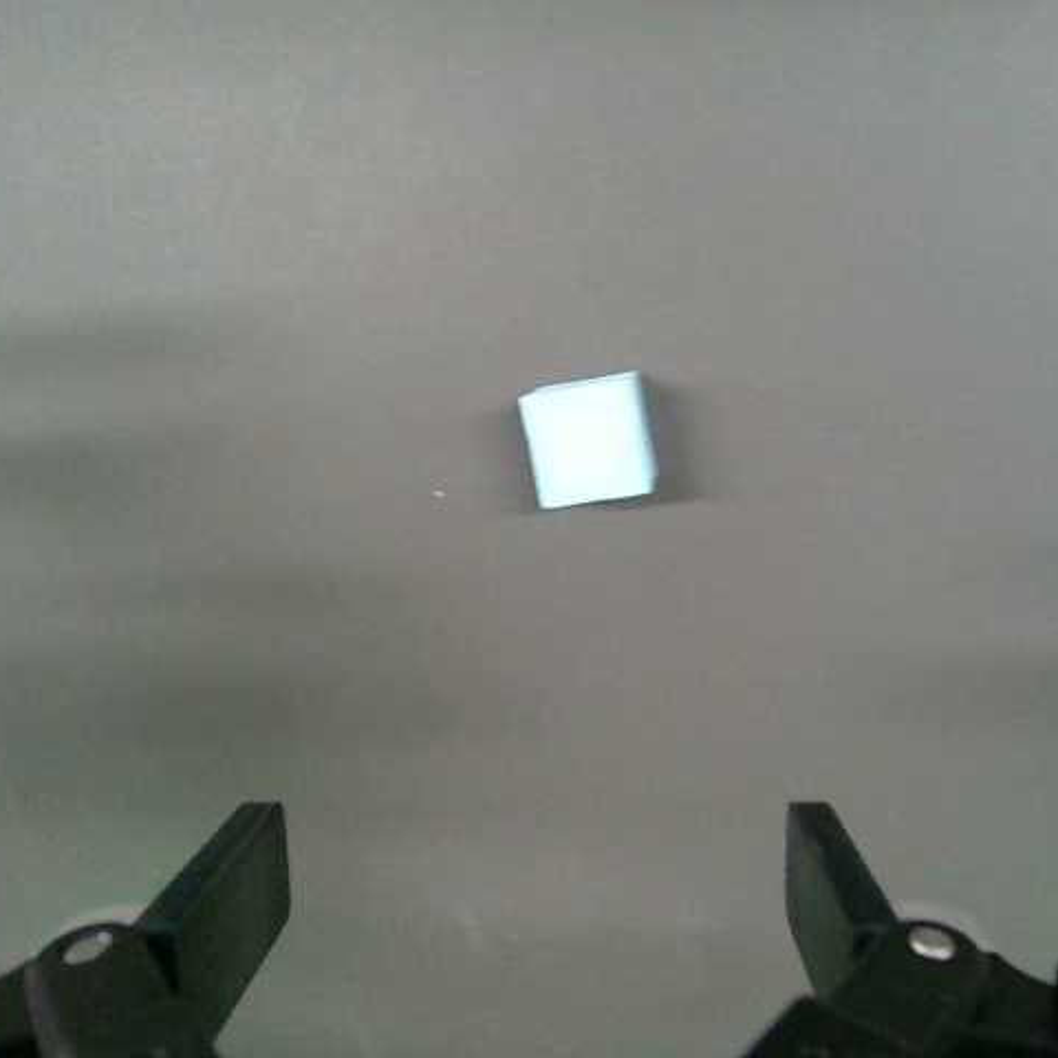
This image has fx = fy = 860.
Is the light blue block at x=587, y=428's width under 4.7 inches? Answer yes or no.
yes
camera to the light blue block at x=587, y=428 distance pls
44.7 centimeters
